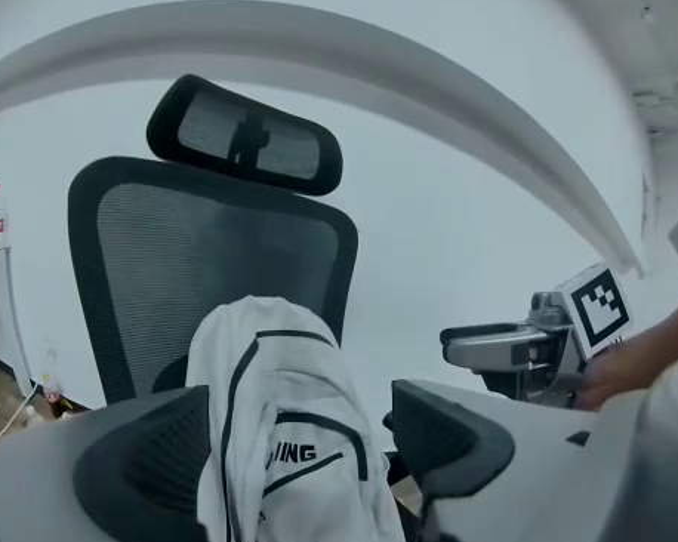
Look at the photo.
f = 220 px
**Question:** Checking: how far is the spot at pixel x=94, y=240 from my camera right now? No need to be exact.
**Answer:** 7 inches

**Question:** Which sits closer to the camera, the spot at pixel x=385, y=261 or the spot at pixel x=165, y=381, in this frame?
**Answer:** the spot at pixel x=165, y=381

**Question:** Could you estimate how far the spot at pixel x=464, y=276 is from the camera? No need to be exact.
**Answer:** 29 inches

